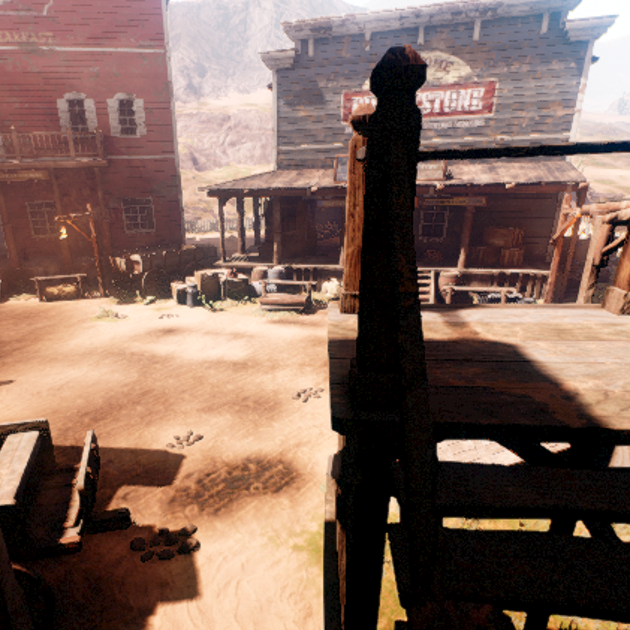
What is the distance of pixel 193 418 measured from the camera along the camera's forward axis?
8.65m

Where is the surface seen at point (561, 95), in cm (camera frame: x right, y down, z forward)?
(765, -681, 1714)

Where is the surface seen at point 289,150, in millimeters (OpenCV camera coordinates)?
(-1069, -6128, 18988)

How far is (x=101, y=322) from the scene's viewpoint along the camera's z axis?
572 inches

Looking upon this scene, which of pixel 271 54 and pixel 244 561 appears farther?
pixel 271 54

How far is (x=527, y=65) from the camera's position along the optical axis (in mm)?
17087

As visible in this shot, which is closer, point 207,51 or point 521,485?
point 521,485

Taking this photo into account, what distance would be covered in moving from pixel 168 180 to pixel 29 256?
7.18m

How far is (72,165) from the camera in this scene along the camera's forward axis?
1772cm

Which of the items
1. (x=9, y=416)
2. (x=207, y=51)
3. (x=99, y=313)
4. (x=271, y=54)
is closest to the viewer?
(x=9, y=416)

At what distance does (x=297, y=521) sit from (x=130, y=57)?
2095 centimetres

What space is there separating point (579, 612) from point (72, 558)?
557 cm

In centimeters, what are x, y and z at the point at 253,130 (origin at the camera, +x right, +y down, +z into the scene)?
(-762, -2160, 5949)

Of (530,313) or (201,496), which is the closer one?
(530,313)

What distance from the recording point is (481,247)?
17679 millimetres

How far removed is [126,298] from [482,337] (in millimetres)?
16494

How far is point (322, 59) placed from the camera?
18.0 metres

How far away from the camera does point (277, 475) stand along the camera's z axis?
701 centimetres

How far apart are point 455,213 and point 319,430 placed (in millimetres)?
12604

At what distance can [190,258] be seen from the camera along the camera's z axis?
18.4m

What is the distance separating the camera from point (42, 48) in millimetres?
19260

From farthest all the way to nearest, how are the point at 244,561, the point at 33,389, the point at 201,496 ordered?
the point at 33,389
the point at 201,496
the point at 244,561

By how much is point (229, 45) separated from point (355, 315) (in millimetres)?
83716
